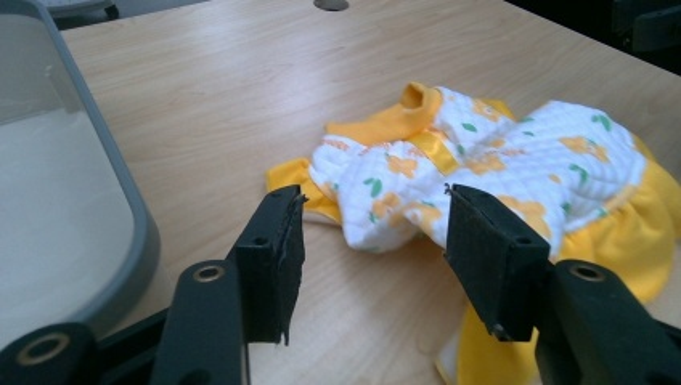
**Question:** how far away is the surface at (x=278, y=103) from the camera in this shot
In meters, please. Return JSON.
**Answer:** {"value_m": 0.33}

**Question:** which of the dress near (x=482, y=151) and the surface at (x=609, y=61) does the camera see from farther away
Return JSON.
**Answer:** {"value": "surface at (x=609, y=61)"}

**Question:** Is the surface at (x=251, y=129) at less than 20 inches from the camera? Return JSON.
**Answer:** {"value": true}

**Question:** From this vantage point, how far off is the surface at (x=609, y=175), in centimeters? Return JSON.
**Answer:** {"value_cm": 21}

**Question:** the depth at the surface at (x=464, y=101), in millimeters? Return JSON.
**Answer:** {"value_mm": 298}

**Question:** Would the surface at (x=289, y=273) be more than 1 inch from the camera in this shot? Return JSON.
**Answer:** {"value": true}

